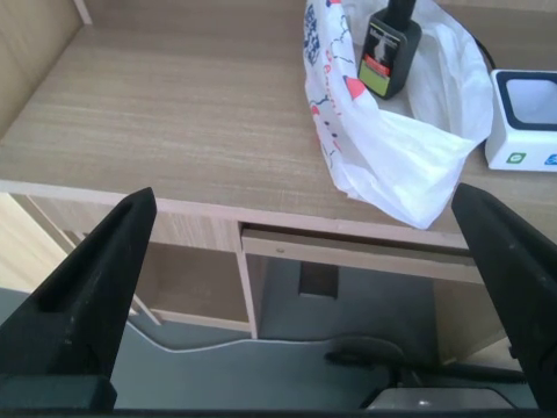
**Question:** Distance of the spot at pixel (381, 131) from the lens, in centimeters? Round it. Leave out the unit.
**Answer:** 36

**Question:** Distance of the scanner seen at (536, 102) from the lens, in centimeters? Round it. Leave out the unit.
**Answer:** 46

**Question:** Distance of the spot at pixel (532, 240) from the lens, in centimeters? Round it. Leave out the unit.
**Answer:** 10

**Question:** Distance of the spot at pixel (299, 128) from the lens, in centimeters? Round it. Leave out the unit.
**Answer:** 50

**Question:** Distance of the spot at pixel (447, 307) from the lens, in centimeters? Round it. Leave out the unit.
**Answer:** 102

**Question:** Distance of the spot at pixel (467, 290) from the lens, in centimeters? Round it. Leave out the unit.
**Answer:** 92

